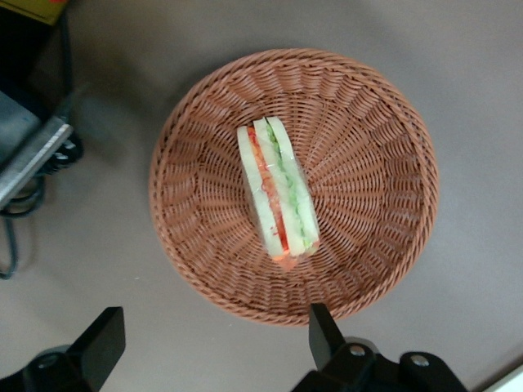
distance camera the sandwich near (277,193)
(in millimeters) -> 280 millimeters
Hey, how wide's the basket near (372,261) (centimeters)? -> 29.1 centimeters
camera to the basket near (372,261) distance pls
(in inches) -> 14.3 inches
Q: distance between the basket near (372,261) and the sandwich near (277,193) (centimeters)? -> 15.9 centimeters
